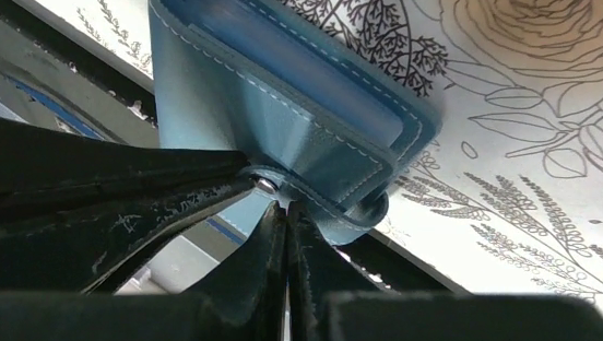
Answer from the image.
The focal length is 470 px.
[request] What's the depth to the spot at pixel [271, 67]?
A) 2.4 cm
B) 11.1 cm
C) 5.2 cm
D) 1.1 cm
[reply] B
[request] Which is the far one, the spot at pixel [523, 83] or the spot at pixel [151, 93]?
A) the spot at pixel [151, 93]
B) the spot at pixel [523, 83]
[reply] A
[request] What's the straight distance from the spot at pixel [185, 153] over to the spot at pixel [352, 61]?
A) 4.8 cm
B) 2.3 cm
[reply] A
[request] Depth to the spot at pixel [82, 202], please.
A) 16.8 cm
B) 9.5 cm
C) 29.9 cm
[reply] B
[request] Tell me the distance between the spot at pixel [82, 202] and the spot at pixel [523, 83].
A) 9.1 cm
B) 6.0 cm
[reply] A
